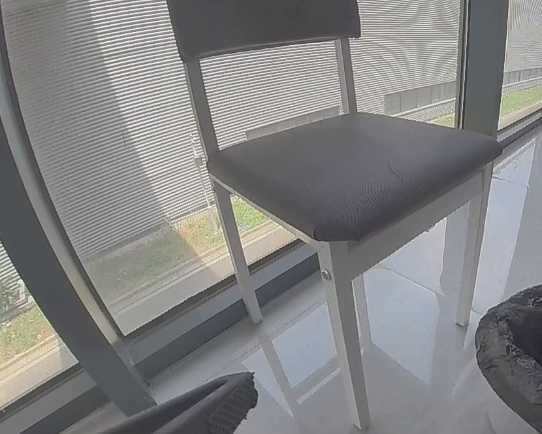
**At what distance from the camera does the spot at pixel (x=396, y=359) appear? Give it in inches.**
~26 in

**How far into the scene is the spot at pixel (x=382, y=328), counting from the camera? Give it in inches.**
~29 in

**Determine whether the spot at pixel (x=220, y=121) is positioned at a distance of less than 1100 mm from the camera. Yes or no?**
yes

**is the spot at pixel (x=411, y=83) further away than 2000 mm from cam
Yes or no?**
no

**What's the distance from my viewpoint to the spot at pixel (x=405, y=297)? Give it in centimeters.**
~80 cm

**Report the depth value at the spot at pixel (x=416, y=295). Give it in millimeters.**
~795 mm

